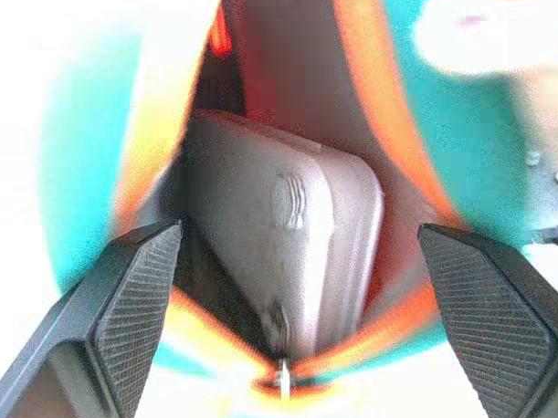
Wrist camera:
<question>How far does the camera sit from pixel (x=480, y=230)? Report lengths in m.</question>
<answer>Approximately 0.087 m</answer>
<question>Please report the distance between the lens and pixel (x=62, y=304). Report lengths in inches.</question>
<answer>Approximately 2.5 in</answer>
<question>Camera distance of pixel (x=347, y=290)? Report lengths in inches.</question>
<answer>Approximately 5.4 in</answer>
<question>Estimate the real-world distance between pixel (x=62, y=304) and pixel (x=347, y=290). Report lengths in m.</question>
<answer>Approximately 0.099 m</answer>
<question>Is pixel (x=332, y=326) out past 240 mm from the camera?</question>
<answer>No</answer>
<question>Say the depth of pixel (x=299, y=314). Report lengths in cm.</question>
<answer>Approximately 13.9 cm</answer>
